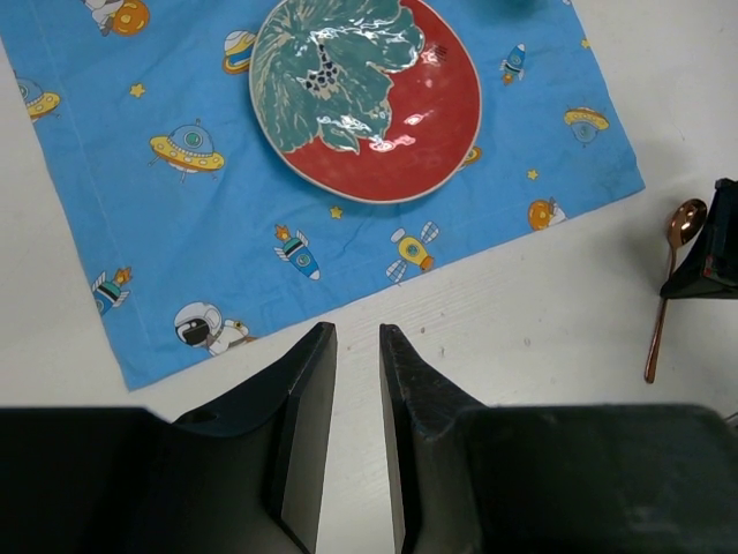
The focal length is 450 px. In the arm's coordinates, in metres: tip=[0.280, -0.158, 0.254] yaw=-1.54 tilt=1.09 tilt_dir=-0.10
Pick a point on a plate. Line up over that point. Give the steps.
Plate: at (364, 85)
Where the gripper would land: (296, 353)
Gap right in the image ~ 0.055 m
Gap up in the image ~ 0.246 m
Image right, in the arm's axes = (cos(yaw), sin(yaw)) = (cos(-1.54), sin(-1.54)) = (0.031, -1.000)
Image up, in the arm's axes = (-sin(yaw), cos(yaw)) = (1.000, 0.031)
Move = gap right * image right + gap up * image up = 0.055 * (0.031, -1.000) + 0.246 * (1.000, 0.031) = (0.248, -0.047) m
New position = tip + move = (0.280, -0.158) + (0.248, -0.047) = (0.528, -0.205) m
Length of the move = sqrt(0.248**2 + (-0.047)**2) = 0.252 m
Lined up before the move (within 0.02 m)? 0.252 >= 0.02, so no
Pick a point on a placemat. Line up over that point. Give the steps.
Placemat: at (209, 247)
Where the gripper would land: (296, 353)
Gap right in the image ~ -0.074 m
Gap up in the image ~ 0.085 m
Image right, in the arm's axes = (cos(yaw), sin(yaw)) = (cos(-1.54), sin(-1.54)) = (0.031, -1.000)
Image up, in the arm's axes = (-sin(yaw), cos(yaw)) = (1.000, 0.031)
Move = gap right * image right + gap up * image up = -0.074 * (0.031, -1.000) + 0.085 * (1.000, 0.031) = (0.083, 0.077) m
New position = tip + move = (0.280, -0.158) + (0.083, 0.077) = (0.363, -0.081) m
Length of the move = sqrt(0.083**2 + 0.077**2) = 0.113 m
Lined up before the move (within 0.02 m)? 0.113 >= 0.02, so no
